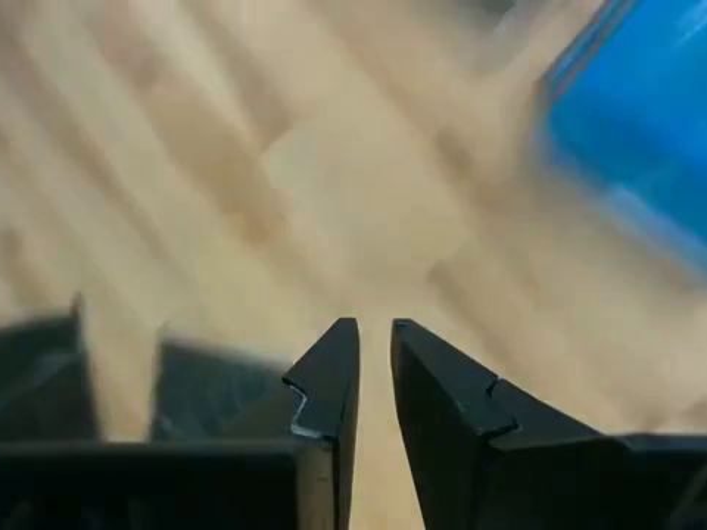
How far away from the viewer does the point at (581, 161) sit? 0.274 metres.
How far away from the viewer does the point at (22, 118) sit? 0.357 metres.
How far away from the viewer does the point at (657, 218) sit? 0.265 metres.
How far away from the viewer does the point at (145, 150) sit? 0.342 metres.
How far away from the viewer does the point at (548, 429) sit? 0.062 metres.
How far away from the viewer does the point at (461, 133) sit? 0.307 metres.
